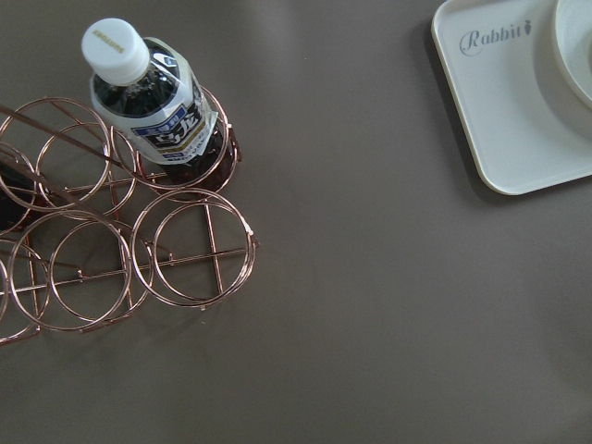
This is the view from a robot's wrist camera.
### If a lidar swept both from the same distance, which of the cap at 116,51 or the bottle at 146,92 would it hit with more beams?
the bottle

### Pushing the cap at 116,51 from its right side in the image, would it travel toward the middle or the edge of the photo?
the edge

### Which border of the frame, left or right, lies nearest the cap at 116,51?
left

